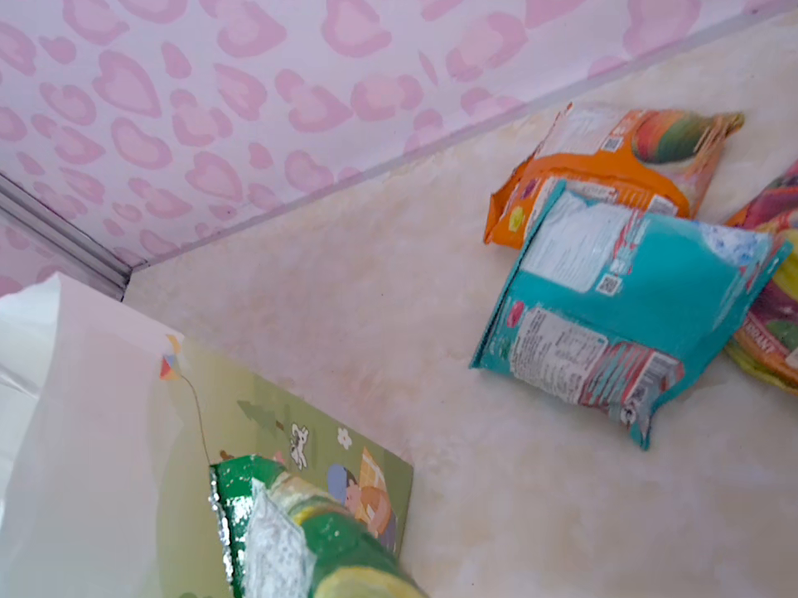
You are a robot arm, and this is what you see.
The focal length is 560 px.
Question: Would shoving the orange snack packet at (638, 160) leftward bring it closer to the middle of the picture?
Answer: yes

Question: One statement says the orange snack packet at (638, 160) is right of the image centre; another says it is left. Which should be rejected, the first or the second?
Answer: the second

Question: If the image is revealed gradually from the bottom up, which of the teal snack packet at (632, 291) or the orange snack packet at (638, 160) appears first?
Answer: the teal snack packet

